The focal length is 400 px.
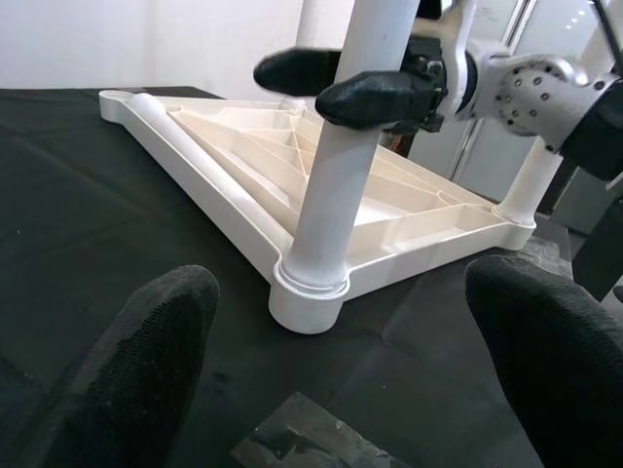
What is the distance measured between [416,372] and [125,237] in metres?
0.252

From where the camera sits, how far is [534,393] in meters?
0.076

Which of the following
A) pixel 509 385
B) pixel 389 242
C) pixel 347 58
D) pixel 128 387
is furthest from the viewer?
pixel 389 242

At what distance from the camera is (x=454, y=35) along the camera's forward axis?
0.248m

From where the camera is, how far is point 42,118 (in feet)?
1.681

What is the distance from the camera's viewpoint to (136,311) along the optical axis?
2.81 inches

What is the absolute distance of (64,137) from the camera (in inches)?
18.68

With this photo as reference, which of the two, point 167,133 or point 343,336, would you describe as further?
point 167,133

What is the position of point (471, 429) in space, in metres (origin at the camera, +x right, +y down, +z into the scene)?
(0.096, 0.122, 0.244)

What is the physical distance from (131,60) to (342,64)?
2.185 ft

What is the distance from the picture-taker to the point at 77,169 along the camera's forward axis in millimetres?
412

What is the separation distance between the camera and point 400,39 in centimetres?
20.0

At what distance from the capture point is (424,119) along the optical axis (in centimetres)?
24.9

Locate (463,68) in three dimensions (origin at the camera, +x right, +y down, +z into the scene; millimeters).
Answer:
(95, -105, 255)

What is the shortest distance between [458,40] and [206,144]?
296 mm

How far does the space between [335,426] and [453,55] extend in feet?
0.772

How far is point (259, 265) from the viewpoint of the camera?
1.003 feet

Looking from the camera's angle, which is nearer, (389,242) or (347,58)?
(347,58)

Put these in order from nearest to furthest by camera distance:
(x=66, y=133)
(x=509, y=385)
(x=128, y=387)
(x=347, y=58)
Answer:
(x=128, y=387), (x=509, y=385), (x=347, y=58), (x=66, y=133)

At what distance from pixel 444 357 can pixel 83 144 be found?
45.6 centimetres

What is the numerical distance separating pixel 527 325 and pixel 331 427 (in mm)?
173

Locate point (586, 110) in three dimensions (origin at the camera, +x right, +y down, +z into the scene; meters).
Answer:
(0.176, -0.079, 0.259)

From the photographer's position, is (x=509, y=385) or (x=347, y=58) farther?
(x=347, y=58)
